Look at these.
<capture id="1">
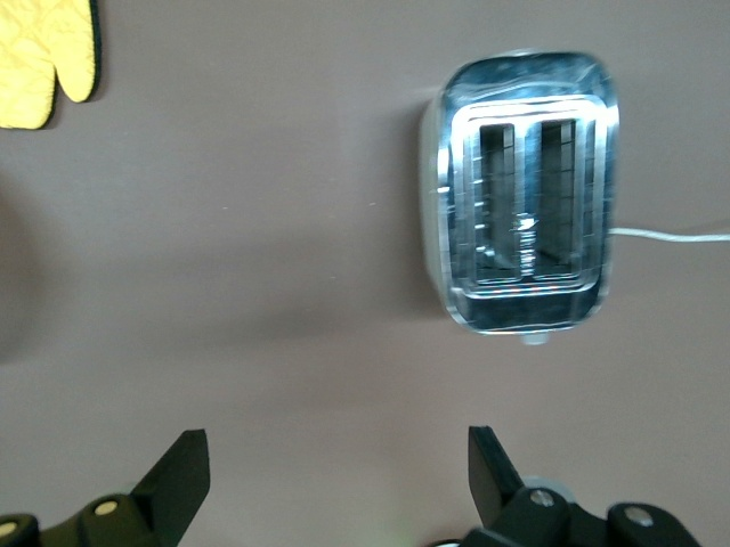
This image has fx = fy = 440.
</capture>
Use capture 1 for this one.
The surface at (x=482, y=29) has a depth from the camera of 519 millimeters.
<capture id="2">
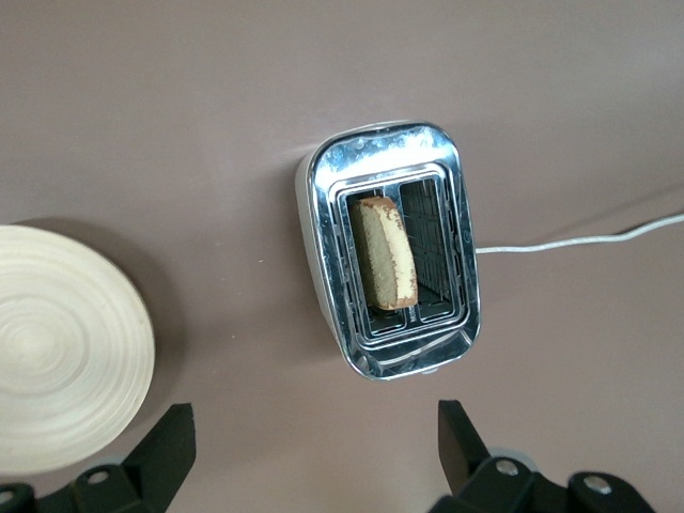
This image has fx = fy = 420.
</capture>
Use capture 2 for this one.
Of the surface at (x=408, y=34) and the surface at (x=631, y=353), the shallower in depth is the surface at (x=408, y=34).
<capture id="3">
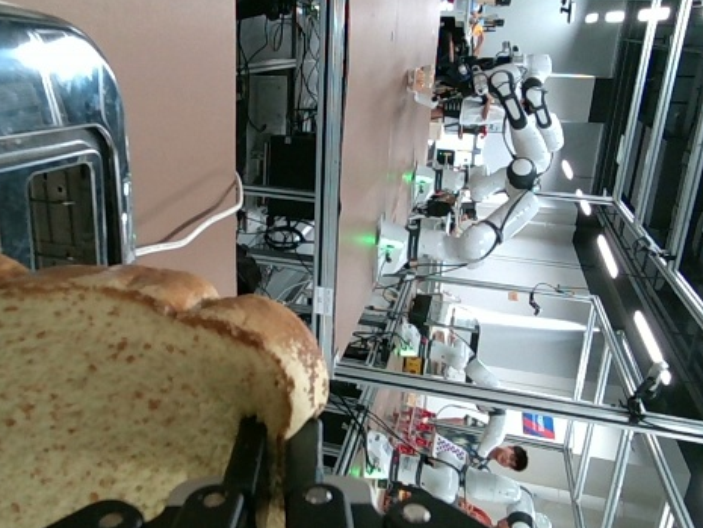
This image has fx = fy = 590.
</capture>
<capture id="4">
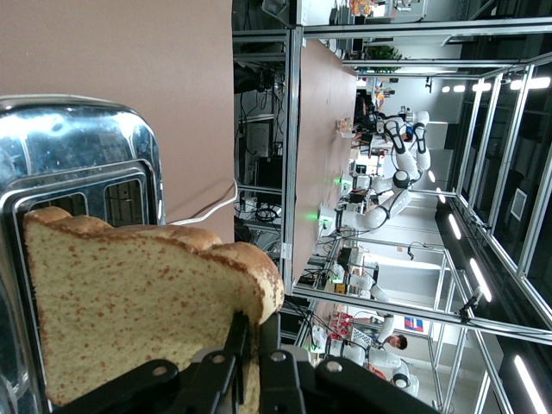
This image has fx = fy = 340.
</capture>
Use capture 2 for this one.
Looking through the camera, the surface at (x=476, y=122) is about 580 millimeters away.
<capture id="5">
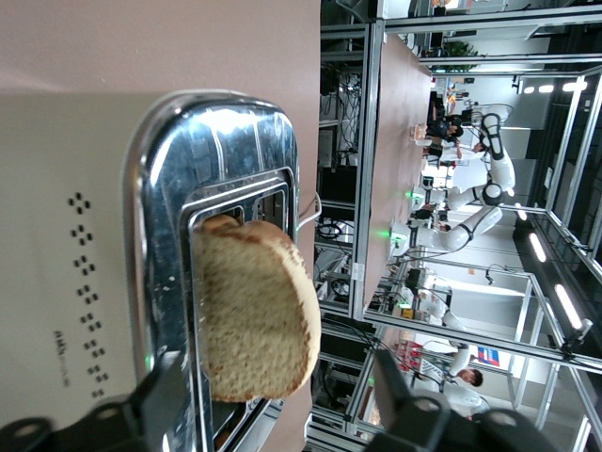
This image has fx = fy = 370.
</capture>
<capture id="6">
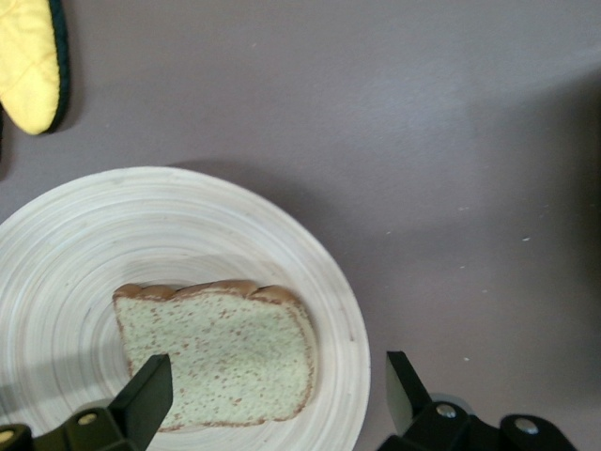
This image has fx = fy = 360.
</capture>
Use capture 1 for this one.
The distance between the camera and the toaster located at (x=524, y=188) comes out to 384 millimeters.
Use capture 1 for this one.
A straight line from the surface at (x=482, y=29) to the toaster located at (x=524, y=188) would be 255 millimeters long.
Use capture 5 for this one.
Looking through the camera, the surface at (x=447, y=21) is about 1364 millimeters away.
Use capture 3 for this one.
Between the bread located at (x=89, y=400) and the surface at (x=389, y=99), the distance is 1960 millimeters.
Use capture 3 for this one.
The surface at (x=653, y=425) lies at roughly 1731 millimeters from the camera.
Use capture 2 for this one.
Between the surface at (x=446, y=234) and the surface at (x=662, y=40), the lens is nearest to the surface at (x=446, y=234).
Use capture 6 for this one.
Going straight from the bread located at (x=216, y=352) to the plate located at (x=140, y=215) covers 114 millimeters.
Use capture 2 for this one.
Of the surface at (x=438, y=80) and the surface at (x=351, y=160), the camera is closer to the surface at (x=351, y=160).
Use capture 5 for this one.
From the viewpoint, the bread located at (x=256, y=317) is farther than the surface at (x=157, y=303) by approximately 36 millimeters.
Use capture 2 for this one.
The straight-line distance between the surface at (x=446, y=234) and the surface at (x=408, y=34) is 304 millimeters.
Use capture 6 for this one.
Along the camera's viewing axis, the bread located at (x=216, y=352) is 271 millimeters out.
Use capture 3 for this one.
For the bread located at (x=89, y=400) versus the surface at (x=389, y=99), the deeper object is the surface at (x=389, y=99).
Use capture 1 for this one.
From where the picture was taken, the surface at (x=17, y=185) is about 566 millimeters away.
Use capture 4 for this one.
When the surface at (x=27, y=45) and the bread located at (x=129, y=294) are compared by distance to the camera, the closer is the bread located at (x=129, y=294).
